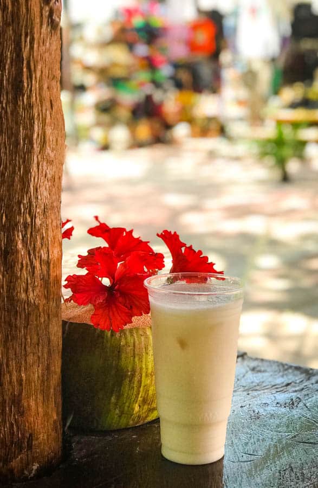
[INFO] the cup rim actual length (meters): 0.088
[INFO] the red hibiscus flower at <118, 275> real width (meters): 0.091
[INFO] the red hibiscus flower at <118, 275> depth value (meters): 0.909
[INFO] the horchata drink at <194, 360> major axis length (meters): 0.167
